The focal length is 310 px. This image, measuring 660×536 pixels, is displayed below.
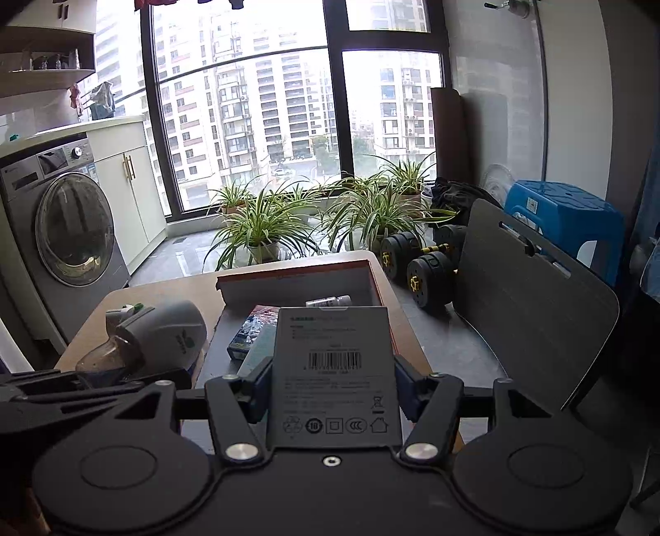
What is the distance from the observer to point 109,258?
1164 millimetres

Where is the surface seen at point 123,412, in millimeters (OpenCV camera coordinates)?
(-57, 33, 65)

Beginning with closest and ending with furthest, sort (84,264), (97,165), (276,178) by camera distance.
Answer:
(84,264) < (97,165) < (276,178)

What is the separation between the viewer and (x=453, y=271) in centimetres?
94.4

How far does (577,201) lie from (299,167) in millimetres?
1667

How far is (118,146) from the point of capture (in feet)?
4.24

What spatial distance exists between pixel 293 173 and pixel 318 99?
1.722 ft

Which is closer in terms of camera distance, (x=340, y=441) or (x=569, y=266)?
(x=340, y=441)

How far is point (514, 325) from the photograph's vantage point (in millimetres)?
682

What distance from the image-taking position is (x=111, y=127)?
1.20m

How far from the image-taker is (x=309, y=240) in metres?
1.33

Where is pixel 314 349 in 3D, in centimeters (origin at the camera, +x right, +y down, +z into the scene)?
(-0.8, 2.6, 13.1)

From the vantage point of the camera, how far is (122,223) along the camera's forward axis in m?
1.40

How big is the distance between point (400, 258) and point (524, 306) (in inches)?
21.15

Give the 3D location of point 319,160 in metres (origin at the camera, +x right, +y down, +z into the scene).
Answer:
(-0.087, -0.834, 1.859)

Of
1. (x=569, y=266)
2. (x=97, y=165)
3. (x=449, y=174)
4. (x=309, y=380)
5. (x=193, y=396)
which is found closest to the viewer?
(x=193, y=396)

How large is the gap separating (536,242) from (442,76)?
1522 millimetres

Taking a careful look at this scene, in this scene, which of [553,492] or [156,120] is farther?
[156,120]

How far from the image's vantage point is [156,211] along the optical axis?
5.971 feet

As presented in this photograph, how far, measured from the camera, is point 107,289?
1.20 meters

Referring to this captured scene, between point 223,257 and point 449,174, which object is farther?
point 449,174

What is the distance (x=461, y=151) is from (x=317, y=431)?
173.0 centimetres

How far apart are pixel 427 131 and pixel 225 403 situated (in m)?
2.04
